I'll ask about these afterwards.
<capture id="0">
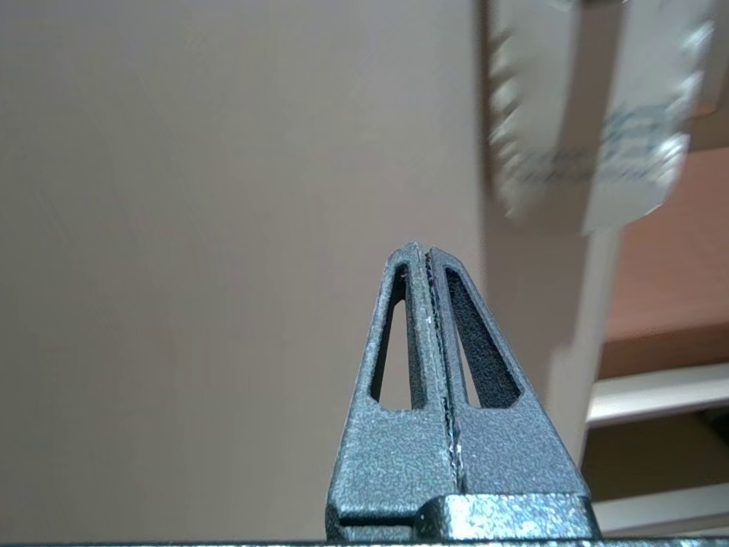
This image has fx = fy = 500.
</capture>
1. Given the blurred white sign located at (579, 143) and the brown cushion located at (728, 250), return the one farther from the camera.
The brown cushion
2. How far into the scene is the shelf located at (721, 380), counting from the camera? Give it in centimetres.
67.1 cm
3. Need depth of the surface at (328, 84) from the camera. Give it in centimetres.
27.8 cm
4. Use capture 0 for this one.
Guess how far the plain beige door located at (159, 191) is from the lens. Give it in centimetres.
30.3 cm
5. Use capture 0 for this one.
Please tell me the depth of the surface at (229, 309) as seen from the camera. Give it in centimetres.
36.0 cm
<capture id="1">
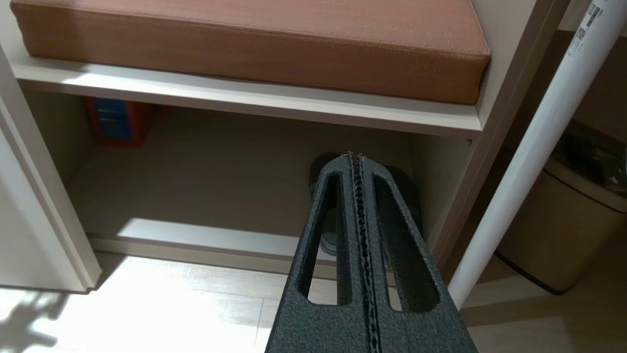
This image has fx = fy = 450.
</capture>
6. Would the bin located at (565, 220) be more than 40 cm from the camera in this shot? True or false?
True
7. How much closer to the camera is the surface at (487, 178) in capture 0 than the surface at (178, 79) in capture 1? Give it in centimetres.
37.0 cm
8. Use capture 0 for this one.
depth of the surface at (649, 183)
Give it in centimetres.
25.9 cm
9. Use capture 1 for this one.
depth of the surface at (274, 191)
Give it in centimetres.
104.0 cm
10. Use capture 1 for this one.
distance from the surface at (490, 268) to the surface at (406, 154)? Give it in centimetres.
33.7 cm
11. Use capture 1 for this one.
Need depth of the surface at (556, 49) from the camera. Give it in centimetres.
58.5 cm
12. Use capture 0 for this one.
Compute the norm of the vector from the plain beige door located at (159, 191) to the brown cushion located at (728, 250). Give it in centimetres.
80.6 cm
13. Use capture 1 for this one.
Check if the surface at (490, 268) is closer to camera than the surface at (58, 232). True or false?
False
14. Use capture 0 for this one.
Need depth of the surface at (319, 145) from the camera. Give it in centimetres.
29.8 cm
